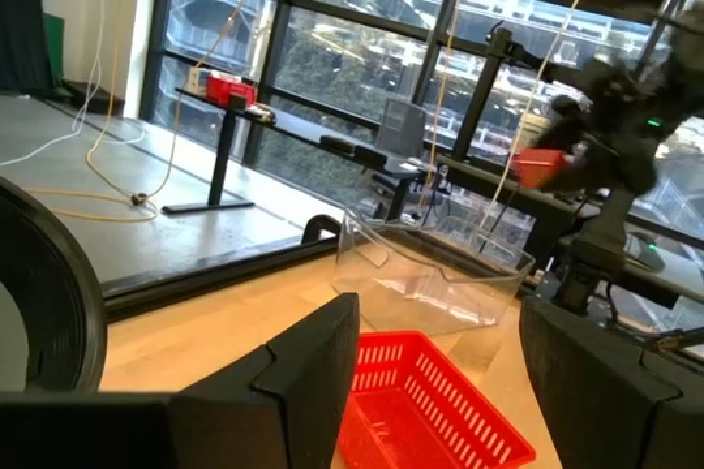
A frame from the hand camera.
Query: Before grasping the black round disc, does the gripper need to go left? (yes/no)
Result: yes
Query: What is the remaining forward travel for the fingers to reach the black round disc? Use inches.
Result: 1.4 inches
